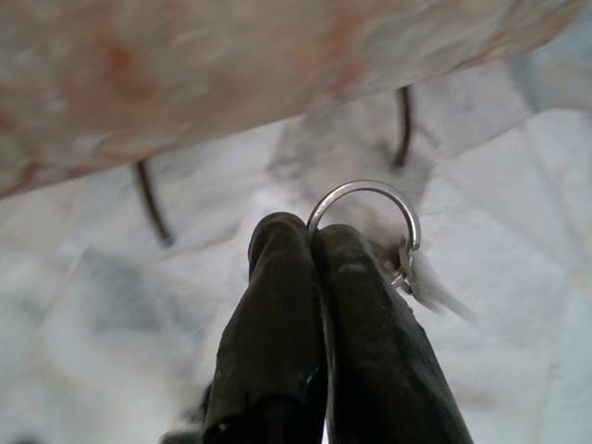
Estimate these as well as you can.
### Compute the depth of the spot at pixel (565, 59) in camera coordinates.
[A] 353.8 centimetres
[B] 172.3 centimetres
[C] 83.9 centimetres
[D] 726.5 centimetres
[C] 83.9 centimetres

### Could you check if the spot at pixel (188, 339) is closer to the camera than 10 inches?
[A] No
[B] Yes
[A] No

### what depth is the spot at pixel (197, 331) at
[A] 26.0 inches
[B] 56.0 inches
[A] 26.0 inches

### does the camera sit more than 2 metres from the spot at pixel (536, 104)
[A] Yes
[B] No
[B] No

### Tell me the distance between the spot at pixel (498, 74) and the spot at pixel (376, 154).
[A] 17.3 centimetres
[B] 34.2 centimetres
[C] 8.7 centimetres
[B] 34.2 centimetres

